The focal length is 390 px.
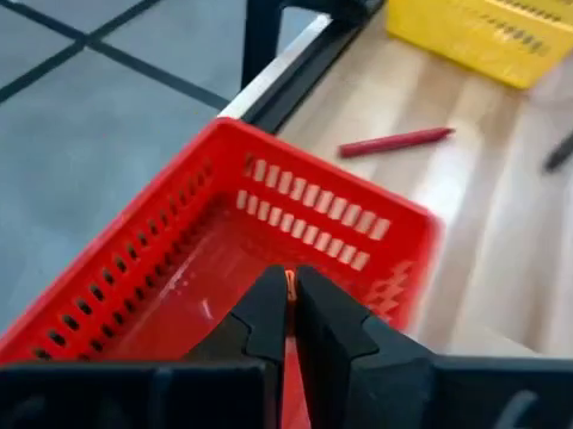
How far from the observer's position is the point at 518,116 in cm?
30.2

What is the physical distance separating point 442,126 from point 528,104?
89 millimetres

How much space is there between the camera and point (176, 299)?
185 mm

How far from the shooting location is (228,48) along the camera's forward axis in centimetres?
163.9

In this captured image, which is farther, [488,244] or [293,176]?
[488,244]

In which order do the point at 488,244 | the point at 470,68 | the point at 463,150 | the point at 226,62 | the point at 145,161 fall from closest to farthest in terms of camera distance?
1. the point at 488,244
2. the point at 463,150
3. the point at 470,68
4. the point at 145,161
5. the point at 226,62

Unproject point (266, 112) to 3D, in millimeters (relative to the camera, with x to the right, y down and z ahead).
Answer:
(-13, -66, 251)

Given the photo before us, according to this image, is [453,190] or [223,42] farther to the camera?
[223,42]

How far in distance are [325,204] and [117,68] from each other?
1.60 m

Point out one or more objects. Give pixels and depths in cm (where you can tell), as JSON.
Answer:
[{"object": "crayon", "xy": [289, 297]}, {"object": "red bin", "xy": [230, 227], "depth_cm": 21.0}]

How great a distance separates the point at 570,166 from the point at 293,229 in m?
0.21

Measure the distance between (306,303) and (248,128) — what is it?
116 millimetres

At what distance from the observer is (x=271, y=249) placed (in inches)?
8.18

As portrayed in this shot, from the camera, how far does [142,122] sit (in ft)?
4.43

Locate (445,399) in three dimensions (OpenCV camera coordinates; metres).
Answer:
(0.015, 0.017, 0.037)

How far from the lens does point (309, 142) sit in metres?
0.26

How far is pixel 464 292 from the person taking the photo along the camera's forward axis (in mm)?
212

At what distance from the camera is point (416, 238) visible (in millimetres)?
166
